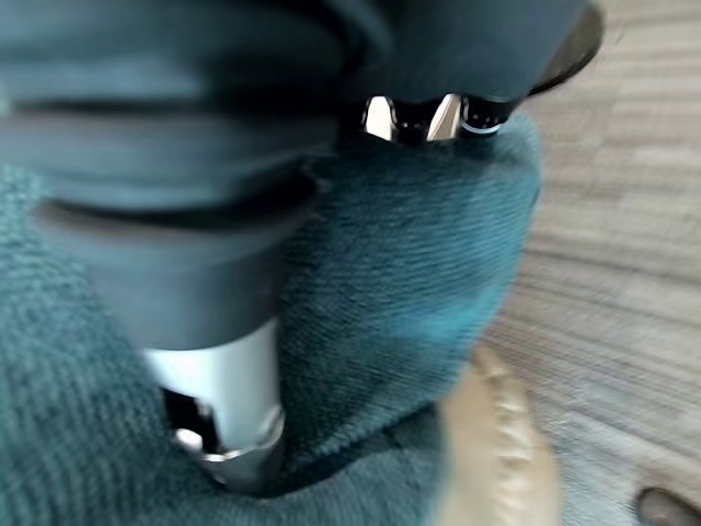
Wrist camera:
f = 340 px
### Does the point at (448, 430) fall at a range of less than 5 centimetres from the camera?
no

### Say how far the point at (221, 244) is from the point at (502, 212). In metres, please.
approximately 0.093 metres

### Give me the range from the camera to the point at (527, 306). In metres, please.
approximately 0.577 metres

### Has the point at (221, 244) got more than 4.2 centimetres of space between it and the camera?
yes

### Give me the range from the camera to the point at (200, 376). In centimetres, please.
approximately 7.1 centimetres

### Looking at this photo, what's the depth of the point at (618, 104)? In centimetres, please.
approximately 64.5 centimetres

